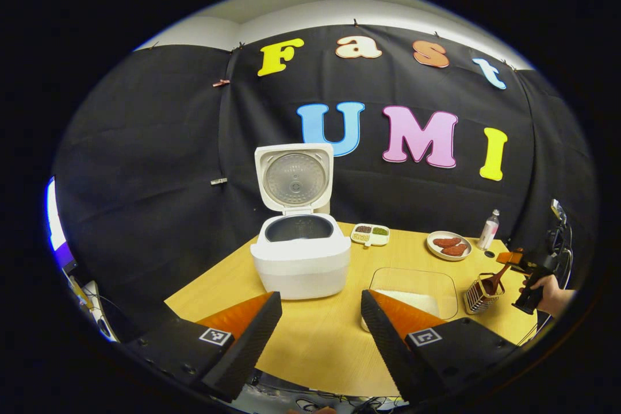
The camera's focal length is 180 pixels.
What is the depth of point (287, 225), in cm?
61.1
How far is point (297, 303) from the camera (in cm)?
42.1
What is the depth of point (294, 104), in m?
0.77
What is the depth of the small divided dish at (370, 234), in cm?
74.8
